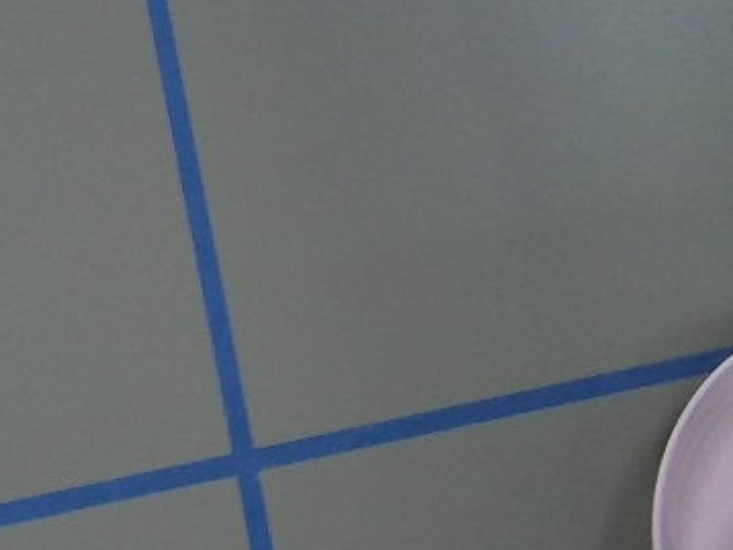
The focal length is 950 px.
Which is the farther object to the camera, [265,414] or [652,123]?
[652,123]

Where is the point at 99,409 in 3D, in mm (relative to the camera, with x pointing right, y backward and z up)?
(-120, -418, -61)

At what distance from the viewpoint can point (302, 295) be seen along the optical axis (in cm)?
44.3

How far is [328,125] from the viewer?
0.466 m

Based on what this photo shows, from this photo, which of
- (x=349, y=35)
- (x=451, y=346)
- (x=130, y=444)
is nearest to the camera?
(x=130, y=444)

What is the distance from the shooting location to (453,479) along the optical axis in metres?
0.430

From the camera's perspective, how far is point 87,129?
0.450 m

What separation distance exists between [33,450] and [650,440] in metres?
0.281

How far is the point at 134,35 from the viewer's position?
46.6 centimetres

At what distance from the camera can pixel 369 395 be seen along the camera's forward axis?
0.435 meters

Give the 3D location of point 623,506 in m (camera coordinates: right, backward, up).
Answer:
(0.117, -0.436, -0.106)

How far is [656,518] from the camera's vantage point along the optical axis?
1.330ft

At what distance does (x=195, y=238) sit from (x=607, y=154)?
0.204m

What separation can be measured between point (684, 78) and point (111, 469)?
0.337m

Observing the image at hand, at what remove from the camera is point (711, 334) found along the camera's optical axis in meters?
0.462

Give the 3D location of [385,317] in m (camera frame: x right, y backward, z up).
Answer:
(0.009, -0.445, -0.020)

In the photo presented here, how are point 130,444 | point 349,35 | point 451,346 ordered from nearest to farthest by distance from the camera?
point 130,444 < point 451,346 < point 349,35

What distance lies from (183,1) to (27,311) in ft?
0.562

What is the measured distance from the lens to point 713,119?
491 millimetres

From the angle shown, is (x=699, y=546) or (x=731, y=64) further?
(x=731, y=64)

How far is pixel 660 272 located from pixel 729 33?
0.435ft

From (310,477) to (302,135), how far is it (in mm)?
163

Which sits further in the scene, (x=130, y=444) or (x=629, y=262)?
(x=629, y=262)
